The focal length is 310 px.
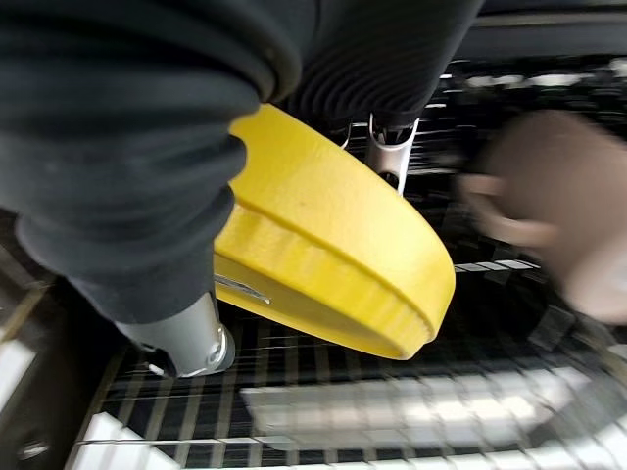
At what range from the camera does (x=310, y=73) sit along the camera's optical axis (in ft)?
0.230

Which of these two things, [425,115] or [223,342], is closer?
[223,342]

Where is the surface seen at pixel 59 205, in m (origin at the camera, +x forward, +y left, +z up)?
(0.050, 0.038, 0.007)

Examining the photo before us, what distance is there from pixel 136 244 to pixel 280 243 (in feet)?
0.129

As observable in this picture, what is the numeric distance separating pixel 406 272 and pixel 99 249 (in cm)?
8.5

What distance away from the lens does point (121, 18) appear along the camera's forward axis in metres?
0.035

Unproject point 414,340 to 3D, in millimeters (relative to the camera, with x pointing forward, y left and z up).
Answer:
(122, -46, -35)

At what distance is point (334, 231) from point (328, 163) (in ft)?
0.062

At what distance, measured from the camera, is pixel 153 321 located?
7.0cm

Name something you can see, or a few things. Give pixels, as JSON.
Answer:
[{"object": "brownish mug", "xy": [558, 206]}]

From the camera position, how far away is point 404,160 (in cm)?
12.6

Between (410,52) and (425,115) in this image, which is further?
(425,115)

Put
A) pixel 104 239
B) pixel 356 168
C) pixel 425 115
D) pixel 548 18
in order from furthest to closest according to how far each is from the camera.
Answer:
pixel 425 115 → pixel 548 18 → pixel 356 168 → pixel 104 239

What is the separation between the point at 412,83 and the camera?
0.249 ft

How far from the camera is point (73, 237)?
0.053 m

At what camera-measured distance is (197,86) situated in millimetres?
47

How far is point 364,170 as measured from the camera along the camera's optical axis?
8.8cm

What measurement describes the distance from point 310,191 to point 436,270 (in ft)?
0.193
